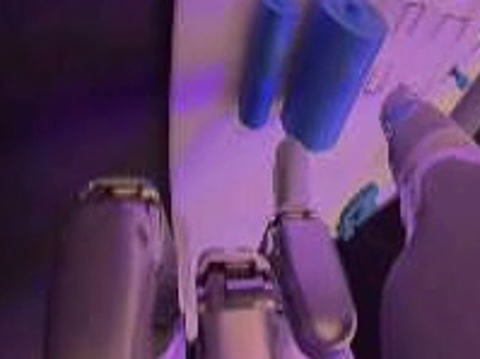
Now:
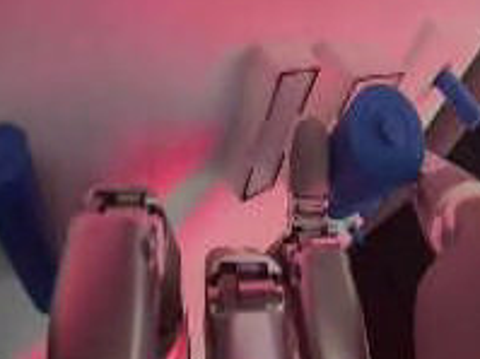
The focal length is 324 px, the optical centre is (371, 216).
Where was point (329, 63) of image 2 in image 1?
[427, 5]
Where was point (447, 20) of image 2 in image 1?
out of view
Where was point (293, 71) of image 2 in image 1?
[410, 5]
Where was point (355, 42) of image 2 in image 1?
out of view
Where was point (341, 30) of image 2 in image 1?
out of view
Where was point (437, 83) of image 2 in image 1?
out of view
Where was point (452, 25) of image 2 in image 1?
out of view
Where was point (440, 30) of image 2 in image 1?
out of view
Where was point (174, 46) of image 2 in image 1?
out of view
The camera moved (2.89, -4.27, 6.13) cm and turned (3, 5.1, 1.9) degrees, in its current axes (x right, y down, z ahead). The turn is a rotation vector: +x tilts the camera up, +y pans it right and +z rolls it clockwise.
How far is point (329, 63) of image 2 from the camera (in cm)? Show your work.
Same point in image 1: (427, 5)
Lens distortion: too large to triangulate
Depth ~ 11.2 cm
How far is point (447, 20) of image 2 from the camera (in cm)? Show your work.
Same point in image 1: out of view, so can't triangulate
Depth ~ 19.4 cm
